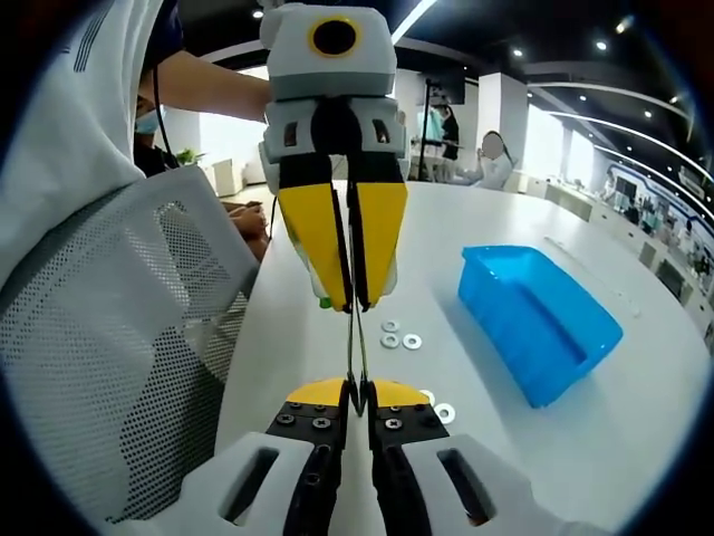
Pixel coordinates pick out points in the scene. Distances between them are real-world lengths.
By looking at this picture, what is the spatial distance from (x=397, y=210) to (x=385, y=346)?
0.129 metres

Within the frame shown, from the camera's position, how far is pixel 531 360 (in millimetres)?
131

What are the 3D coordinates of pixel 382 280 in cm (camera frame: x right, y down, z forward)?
(0.7, 0.2, 7.7)

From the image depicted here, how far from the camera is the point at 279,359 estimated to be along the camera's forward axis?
168 millimetres

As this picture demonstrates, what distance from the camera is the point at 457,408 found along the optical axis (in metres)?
0.134

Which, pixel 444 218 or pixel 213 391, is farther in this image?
pixel 444 218

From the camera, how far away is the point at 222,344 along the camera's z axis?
0.195m

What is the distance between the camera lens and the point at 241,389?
0.141m

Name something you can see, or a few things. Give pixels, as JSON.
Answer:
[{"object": "mesh chair", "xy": [146, 336]}]

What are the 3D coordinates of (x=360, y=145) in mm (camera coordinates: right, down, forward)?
(1, -59, 99)

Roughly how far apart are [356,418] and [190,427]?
0.406ft

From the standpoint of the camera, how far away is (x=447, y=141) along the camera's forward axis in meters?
1.680

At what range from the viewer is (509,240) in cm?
38.1

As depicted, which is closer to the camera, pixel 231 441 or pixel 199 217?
pixel 231 441

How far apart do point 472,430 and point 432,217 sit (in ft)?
1.334

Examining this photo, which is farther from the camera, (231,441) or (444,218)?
(444,218)

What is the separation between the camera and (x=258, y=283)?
252mm

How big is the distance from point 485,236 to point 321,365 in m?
0.370
